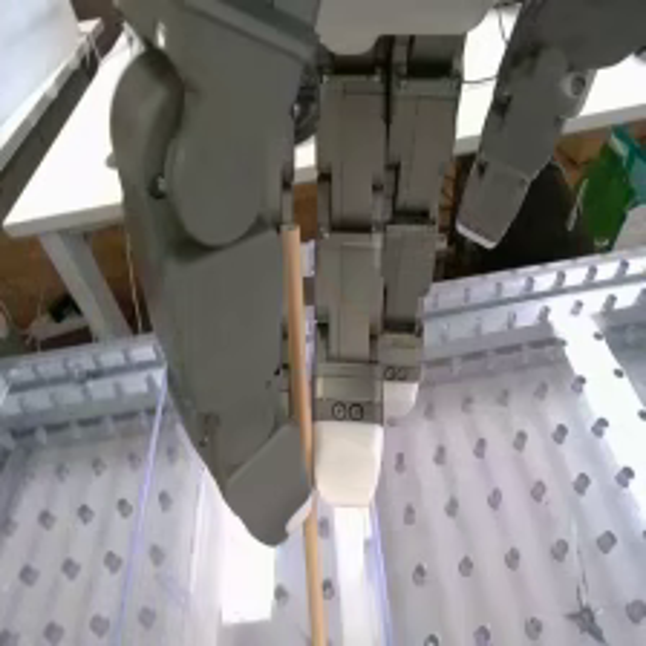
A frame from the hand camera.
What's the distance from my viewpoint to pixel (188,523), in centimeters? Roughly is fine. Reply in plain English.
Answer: The distance between the lens and pixel (188,523) is 27 cm.
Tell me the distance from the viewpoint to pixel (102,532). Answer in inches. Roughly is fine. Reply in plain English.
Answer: Seen from the camera, pixel (102,532) lies at a depth of 10 in.
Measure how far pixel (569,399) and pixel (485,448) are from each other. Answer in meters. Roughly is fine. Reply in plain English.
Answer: Measured in 3D, the distance from pixel (569,399) to pixel (485,448) is 0.07 m.
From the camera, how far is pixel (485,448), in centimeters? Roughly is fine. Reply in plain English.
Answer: The camera sees pixel (485,448) at a depth of 25 cm.
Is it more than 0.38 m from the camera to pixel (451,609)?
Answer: No.
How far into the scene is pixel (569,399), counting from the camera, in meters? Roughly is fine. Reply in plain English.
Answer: Relative to the camera, pixel (569,399) sits at a depth of 0.26 m.
